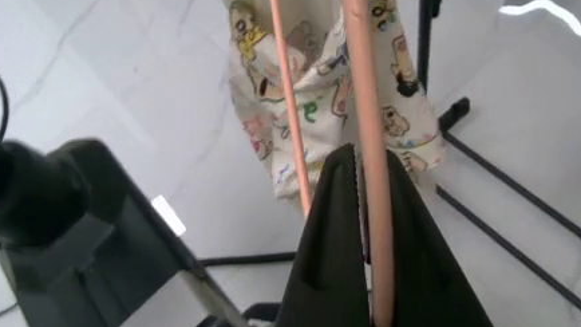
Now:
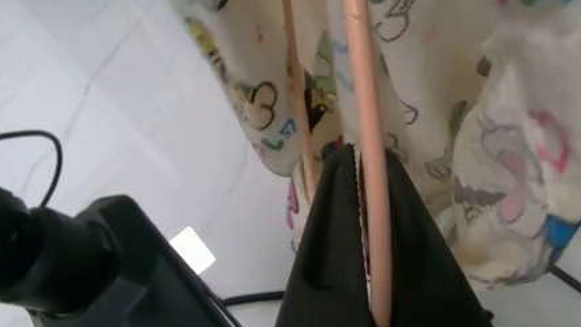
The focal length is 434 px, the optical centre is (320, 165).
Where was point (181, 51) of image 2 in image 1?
[160, 13]
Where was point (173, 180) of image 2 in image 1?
[145, 142]
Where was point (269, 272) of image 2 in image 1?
[239, 238]
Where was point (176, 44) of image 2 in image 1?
[155, 6]
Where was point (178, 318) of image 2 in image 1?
[143, 256]
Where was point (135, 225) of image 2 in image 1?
[105, 168]
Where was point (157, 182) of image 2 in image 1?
[129, 144]
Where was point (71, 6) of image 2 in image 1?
out of view
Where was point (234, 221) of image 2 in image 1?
[206, 187]
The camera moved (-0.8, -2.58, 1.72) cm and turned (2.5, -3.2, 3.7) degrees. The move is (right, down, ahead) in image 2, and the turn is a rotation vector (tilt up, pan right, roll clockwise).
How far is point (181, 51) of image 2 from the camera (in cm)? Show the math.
In image 1: (160, 13)
Lens distortion: small
Without the rotation = (160, 13) rotated by (-2.5, 3.2, -3.7) degrees = (180, 46)
Shift in y = 46 - 51 = -5 px, too small to triangulate
Depth by eye ≈ 169.5 cm
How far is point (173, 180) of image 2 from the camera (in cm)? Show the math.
In image 1: (145, 142)
Lens distortion: small
Without the rotation = (145, 142) rotated by (-2.5, 3.2, -3.7) degrees = (172, 172)
Shift in y = 172 - 180 = -8 px, too small to triangulate
Depth by eye ≈ 136.3 cm
